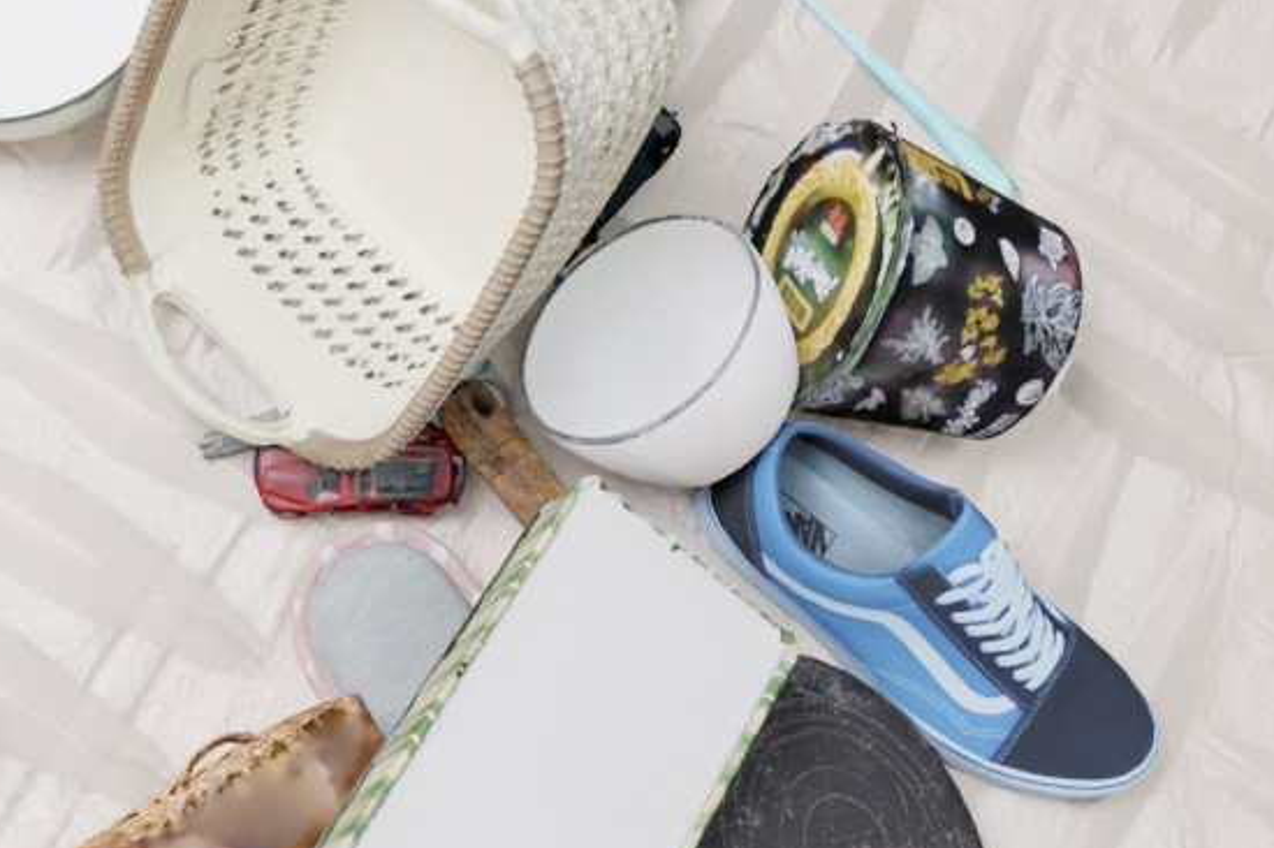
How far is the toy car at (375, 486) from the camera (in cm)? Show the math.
Edge pixels: (257, 493), (463, 465)
True size across the line of sight: about 8.9 cm
Size in pixels = sqrt((463 - 257)^2 + (493 - 465)^2) = 208 px
Focal length: about 2130 px
Distance from the camera = focal length * true size / size in pixels = 2130 * 8.9 / 208 = 91.1 cm
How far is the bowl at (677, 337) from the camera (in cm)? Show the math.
Edge pixels: (522, 356), (798, 356)
True size across the line of sight: about 11.7 cm
Size in pixels = 798 - 522 = 276 px
Distance from the camera = focal length * true size / size in pixels = 2130 * 11.7 / 276 = 90.3 cm
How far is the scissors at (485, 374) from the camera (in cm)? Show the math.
Edge pixels: (204, 459), (505, 382)
True size across the line of sight: about 13.6 cm
Size in pixels = sqrt((505 - 204)^2 + (459 - 382)^2) = 311 px
Distance from the camera = focal length * true size / size in pixels = 2130 * 13.6 / 311 = 93.1 cm
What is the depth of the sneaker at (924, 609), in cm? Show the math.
Edge pixels: (762, 450), (1136, 783)
True size across the line of sight: about 21.7 cm
Size in pixels = sqrt((1136 - 762)^2 + (783 - 450)^2) = 501 px
Distance from the camera = focal length * true size / size in pixels = 2130 * 21.7 / 501 = 92.3 cm
